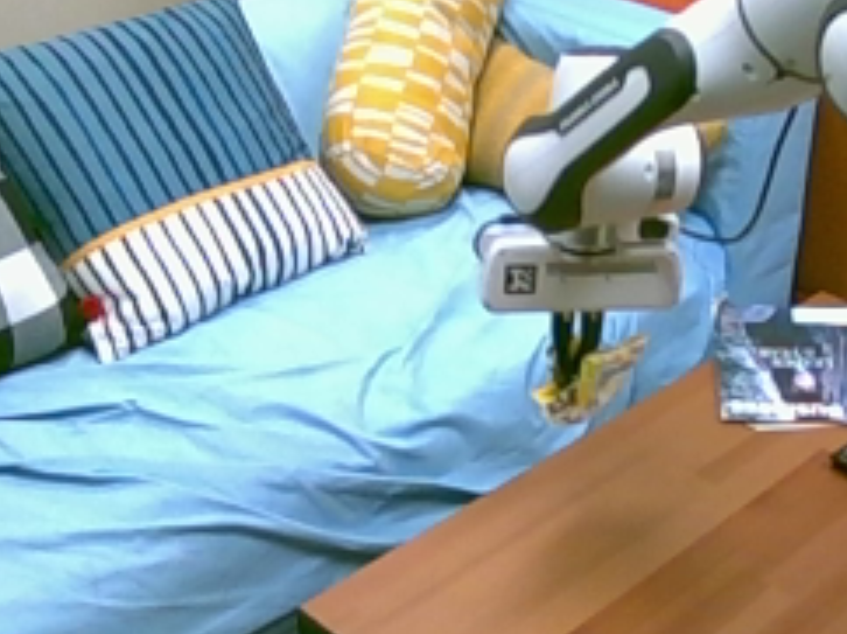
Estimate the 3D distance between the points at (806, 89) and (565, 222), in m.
0.245
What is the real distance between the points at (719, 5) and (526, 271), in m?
0.395
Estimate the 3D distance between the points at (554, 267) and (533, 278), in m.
0.023
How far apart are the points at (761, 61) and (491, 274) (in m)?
0.417
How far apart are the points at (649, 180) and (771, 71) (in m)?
0.211
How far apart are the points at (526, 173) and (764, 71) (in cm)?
24.4
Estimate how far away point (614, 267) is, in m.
1.359
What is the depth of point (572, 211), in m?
1.157
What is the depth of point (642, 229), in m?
1.323
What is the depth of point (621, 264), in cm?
135.8
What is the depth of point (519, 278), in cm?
134.2
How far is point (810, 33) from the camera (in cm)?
94.6
